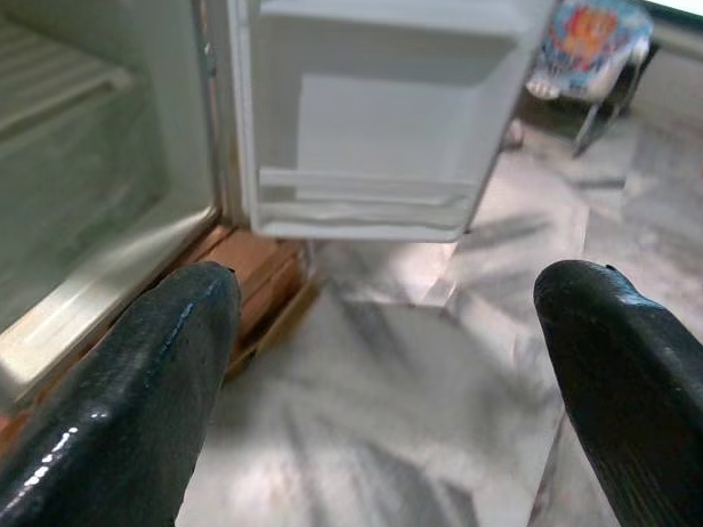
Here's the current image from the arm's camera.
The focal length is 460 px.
Question: Give a pixel on any door racks, and its distance along the optical axis in mm. Don't guess: give "NOT_FOUND" if it isn't shown.
Answer: 364,193, 735 mm

Question: Using depth, how far is the surface at 336,397 from the surface at 644,237?
Answer: About 1050 mm.

